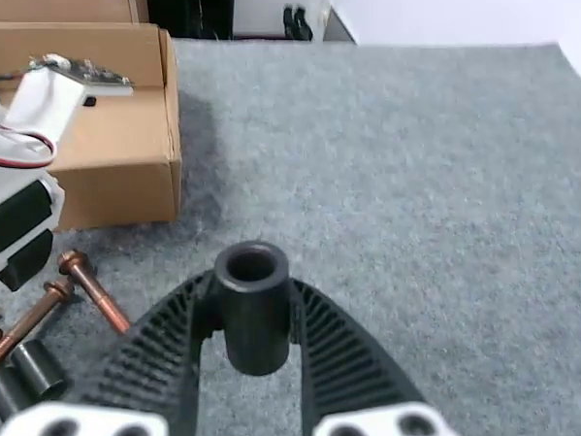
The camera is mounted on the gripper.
- the spot at pixel <467, 359> z distance from camera: 297 mm
- the upright black sleeve near <252, 303> z distance from camera: 114 mm
- the box wall near <110, 172> z distance from camera: 285 mm
- the spot at pixel <532, 244> z distance from camera: 363 mm
- the spot at pixel <40, 90> z distance from camera: 235 mm
- the spot at pixel <329, 278> z distance from camera: 322 mm
- measured distance the upright black sleeve near <252, 303> to the spot at pixel <190, 10>: 1367 mm
- depth reading for the spot at pixel <202, 415>: 258 mm
